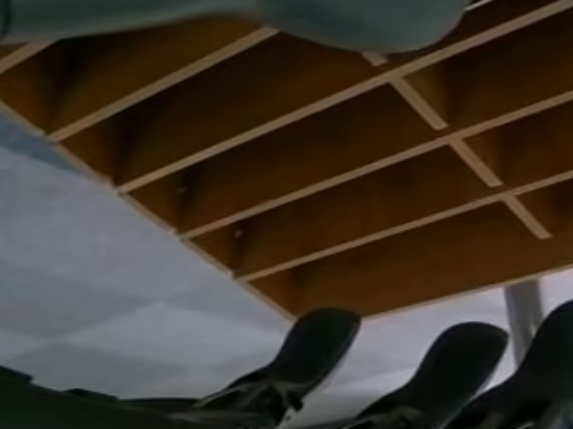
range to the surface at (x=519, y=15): 219 mm
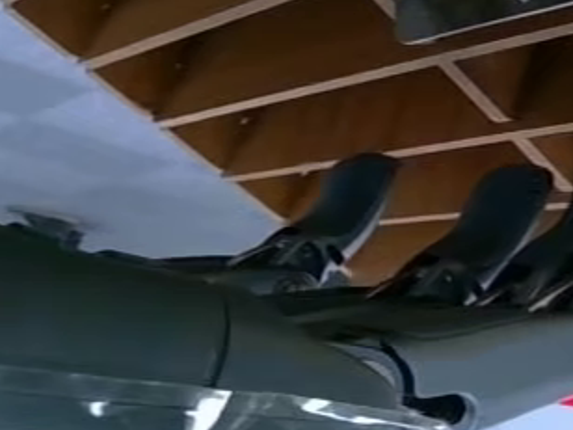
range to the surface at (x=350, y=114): 251 mm
